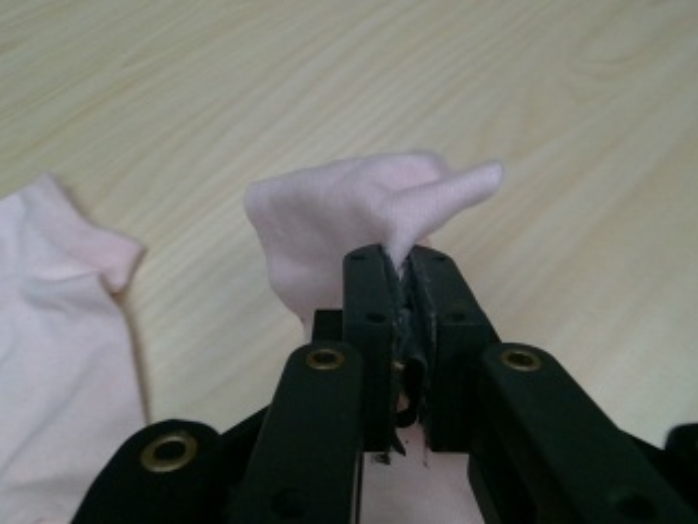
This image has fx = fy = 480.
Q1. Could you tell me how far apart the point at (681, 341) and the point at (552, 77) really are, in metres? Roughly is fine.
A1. 0.16

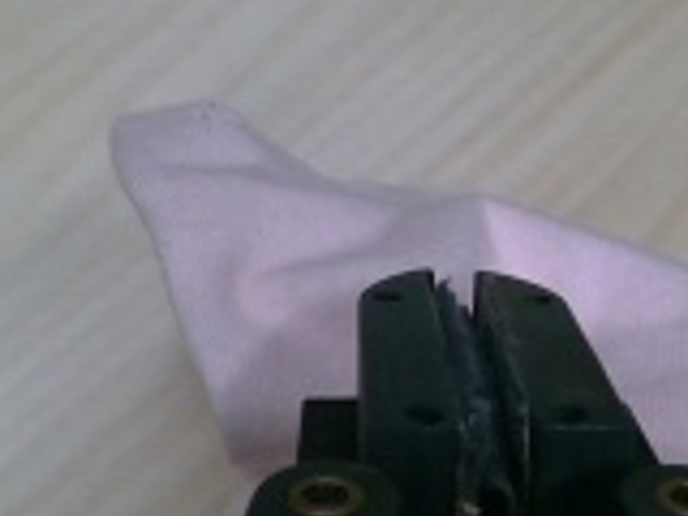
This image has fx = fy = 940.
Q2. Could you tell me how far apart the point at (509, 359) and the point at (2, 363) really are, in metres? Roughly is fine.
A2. 0.13

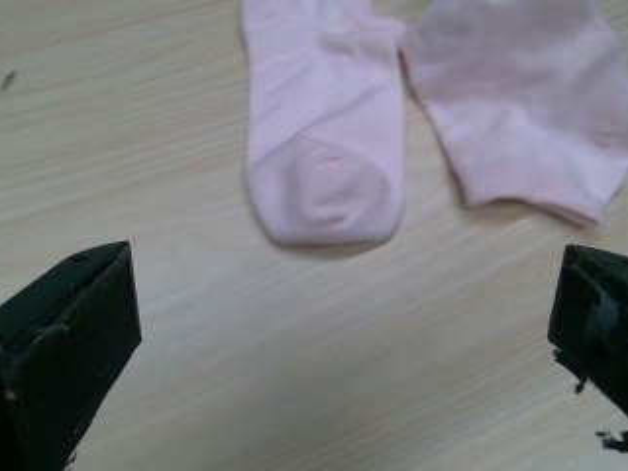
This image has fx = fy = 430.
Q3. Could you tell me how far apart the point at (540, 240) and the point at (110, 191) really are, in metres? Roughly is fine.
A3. 0.19

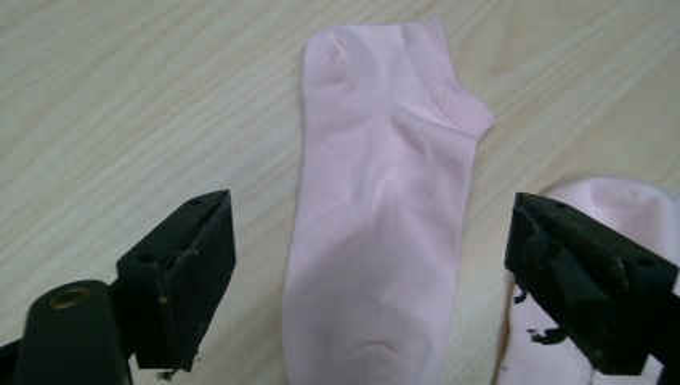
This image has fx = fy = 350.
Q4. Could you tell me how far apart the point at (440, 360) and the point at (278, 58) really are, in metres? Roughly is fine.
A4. 0.16

